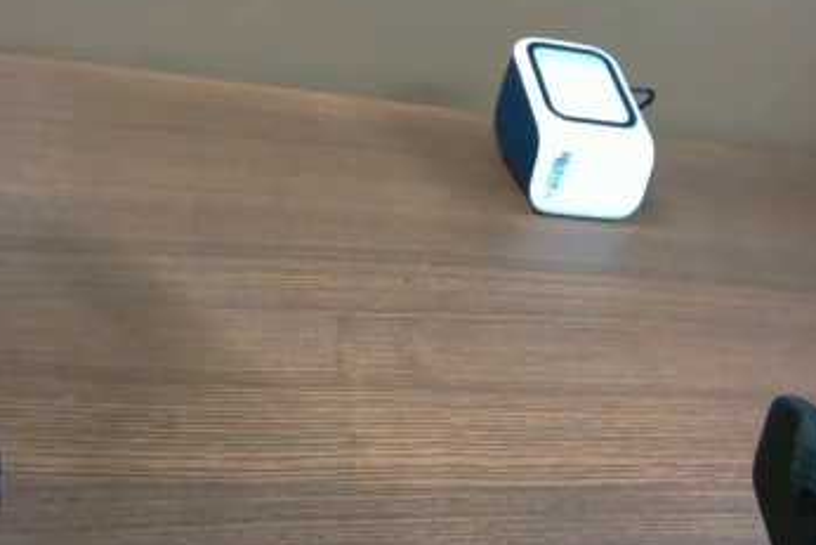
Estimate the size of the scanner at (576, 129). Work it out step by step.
True span: about 11.1 cm
Opposite edges: (496, 129), (649, 129)
Apparent span = 649 - 496 = 153 px
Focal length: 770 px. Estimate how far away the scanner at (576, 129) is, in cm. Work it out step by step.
Depth = focal length * true span / apparent span = 770 * 11.1 / 153 = 55.9 cm
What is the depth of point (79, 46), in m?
0.610
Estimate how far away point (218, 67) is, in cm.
63.8
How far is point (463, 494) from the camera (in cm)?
31.2
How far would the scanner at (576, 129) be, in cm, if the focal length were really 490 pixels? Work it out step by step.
Depth = focal length * true span / apparent span = 490 * 11.1 / 153 = 35.5 cm
